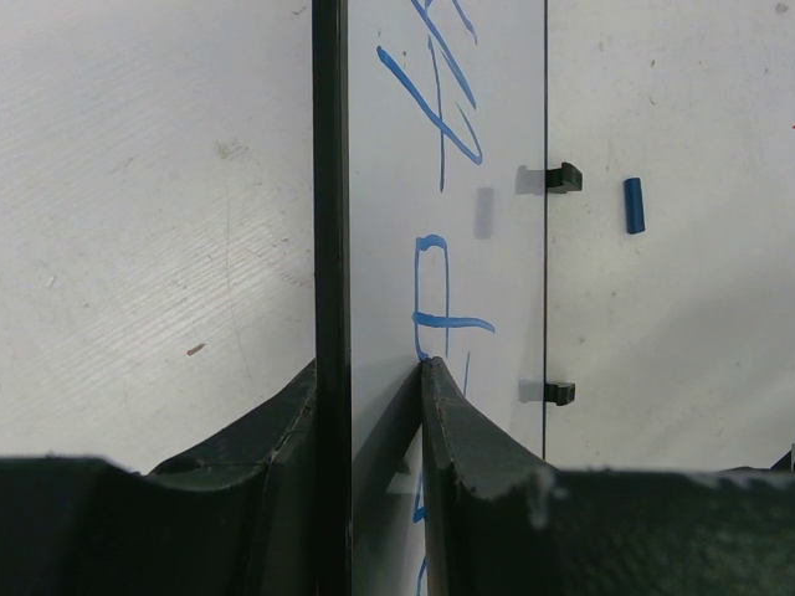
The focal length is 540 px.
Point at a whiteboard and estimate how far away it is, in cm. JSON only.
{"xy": [446, 56], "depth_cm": 16.2}
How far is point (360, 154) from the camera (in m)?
0.109
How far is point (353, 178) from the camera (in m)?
0.106
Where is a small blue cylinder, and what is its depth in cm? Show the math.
Position in the image: (632, 186)
Opposite edges: (631, 178), (636, 232)
Span in the image = sqrt((636 - 631)^2 + (232 - 178)^2) = 54 px
Real span: about 4.1 cm
Depth = focal length * real span / span in the image = 540 * 4.1 / 54 = 41.0 cm
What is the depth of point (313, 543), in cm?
10.0
